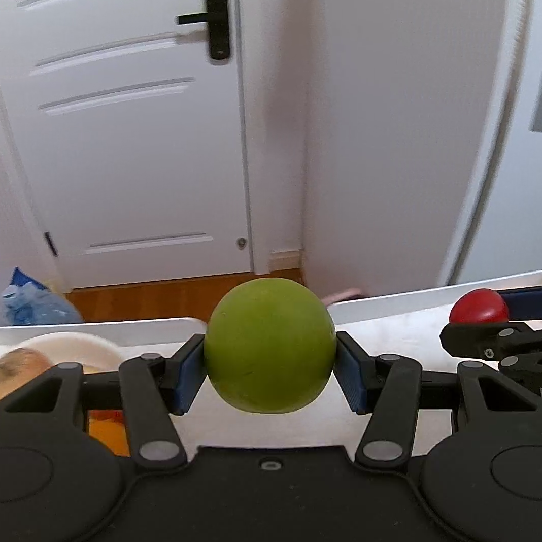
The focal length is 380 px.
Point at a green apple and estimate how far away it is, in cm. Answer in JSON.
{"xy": [269, 344], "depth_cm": 11.8}
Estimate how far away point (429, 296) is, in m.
0.342
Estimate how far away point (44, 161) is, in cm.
104.5
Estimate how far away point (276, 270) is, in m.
1.490
